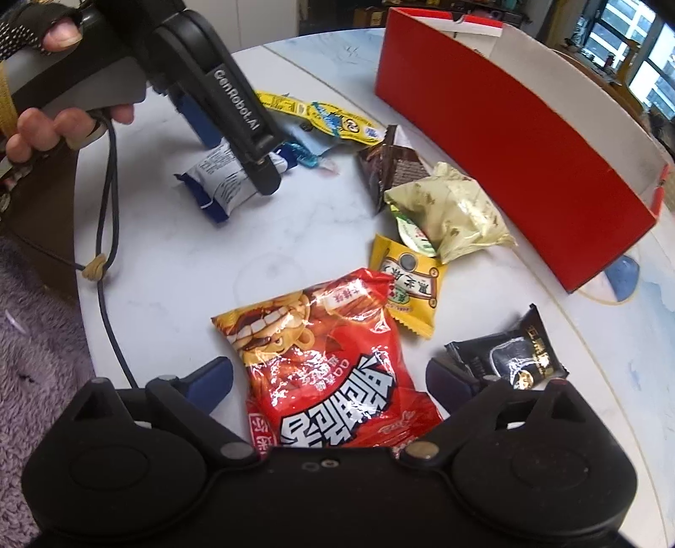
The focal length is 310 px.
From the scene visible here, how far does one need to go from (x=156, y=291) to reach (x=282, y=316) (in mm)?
102

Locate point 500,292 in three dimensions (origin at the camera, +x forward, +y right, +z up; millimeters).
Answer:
(205, 123, -4)

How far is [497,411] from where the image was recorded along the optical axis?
7.1 cm

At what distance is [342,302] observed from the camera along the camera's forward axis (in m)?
0.156

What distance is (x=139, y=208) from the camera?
0.216 meters

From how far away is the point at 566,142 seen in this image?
146mm

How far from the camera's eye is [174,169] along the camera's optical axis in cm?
23.5

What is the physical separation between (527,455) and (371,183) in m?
0.208

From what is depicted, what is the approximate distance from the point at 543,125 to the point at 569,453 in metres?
0.205

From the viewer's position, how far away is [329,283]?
0.160 meters

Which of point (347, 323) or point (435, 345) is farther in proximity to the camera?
point (435, 345)

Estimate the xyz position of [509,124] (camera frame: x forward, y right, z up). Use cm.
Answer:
(18.1, 13.1, 12.0)

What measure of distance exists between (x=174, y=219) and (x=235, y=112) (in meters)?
0.121

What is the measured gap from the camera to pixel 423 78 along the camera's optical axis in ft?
0.744

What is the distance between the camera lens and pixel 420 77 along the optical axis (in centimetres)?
23.0

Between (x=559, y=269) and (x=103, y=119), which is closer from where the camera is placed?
(x=103, y=119)

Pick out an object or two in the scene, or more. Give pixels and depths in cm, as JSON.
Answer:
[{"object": "red box", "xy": [527, 135], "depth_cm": 17.2}, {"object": "black packet", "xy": [515, 354], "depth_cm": 15.8}, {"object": "white packet", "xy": [224, 177], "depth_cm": 20.6}, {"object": "red snack bag", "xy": [329, 358], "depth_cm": 14.9}, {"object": "yellow packet", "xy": [409, 287], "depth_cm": 17.8}]
